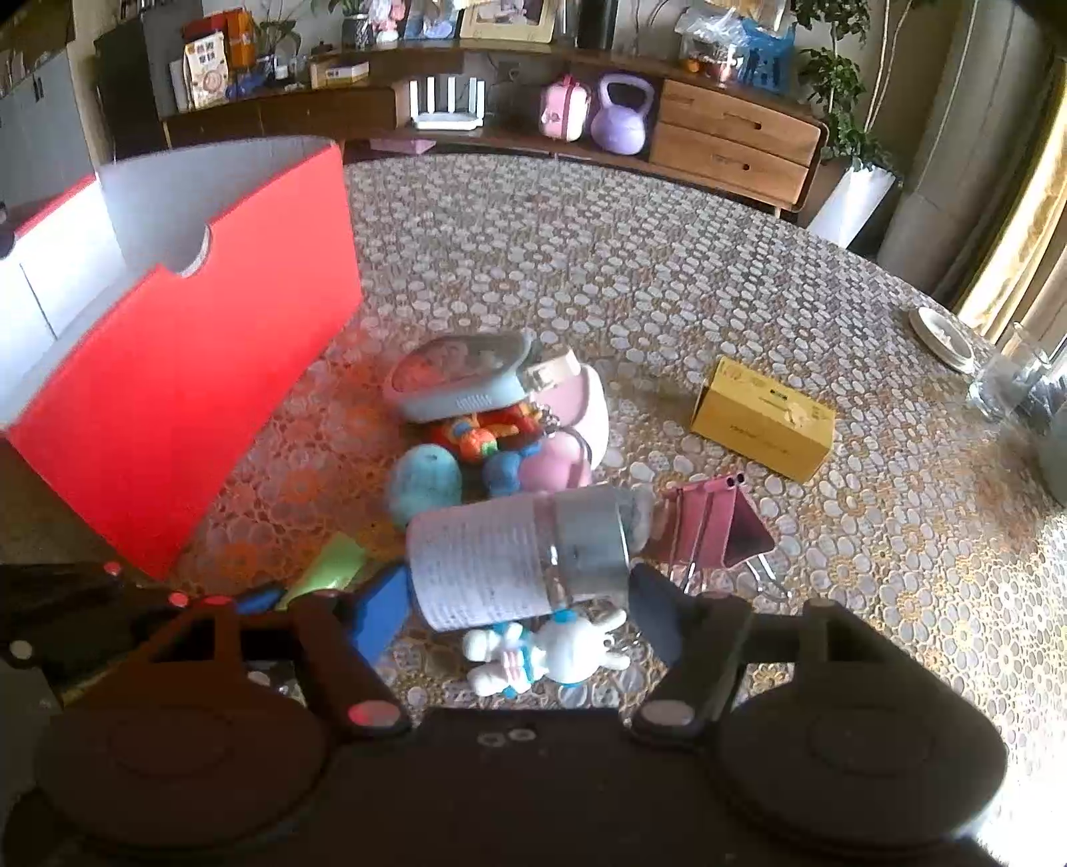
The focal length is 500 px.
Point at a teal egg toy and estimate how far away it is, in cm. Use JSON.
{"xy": [424, 484], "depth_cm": 18.9}
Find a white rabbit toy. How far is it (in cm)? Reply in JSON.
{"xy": [547, 657], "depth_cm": 15.7}
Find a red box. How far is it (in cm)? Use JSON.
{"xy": [181, 374], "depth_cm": 16.0}
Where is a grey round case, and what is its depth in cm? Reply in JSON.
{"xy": [461, 381], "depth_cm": 20.1}
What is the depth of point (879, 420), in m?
0.262
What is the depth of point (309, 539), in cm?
19.3
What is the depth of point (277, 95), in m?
1.260
